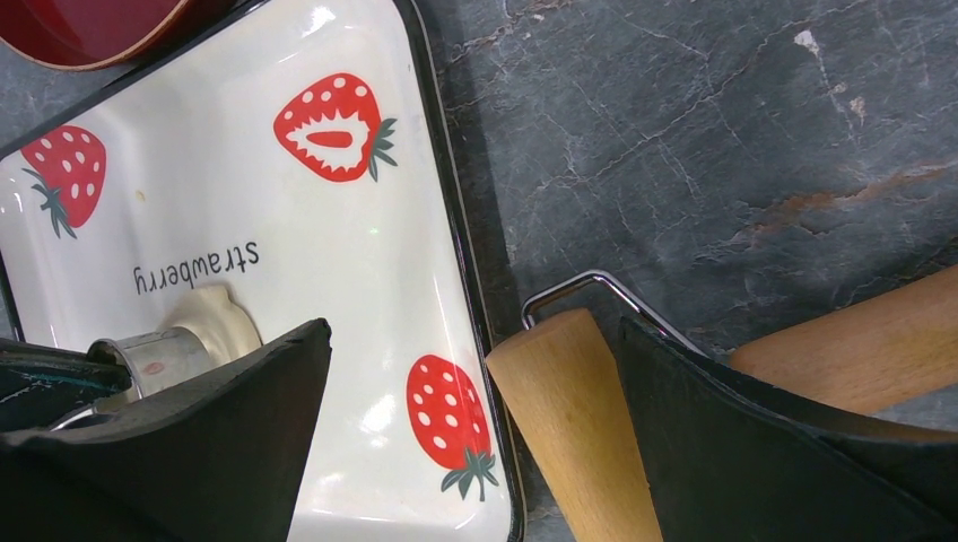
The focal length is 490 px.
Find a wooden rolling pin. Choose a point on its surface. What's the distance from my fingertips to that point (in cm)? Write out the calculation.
Where the fingertips would meet: pixel (472, 329), depth ≈ 14.9 cm
Wooden rolling pin: pixel (869, 356), depth ≈ 12.3 cm
Ahead = object depth - fingertip depth = 12.3 - 14.9 = -2.6 cm
Right of the fingertips ≈ 10.1 cm
Down from the fingertips ≈ 0.4 cm
Total distance = √(ahead² + right² + down²) = √((-2.6)² + 10.1² + 0.4²) = 10.4 cm
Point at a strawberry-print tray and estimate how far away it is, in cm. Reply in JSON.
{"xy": [247, 172], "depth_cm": 24.0}
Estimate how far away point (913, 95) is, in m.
0.136
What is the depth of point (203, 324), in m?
0.259
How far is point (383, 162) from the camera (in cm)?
20.5
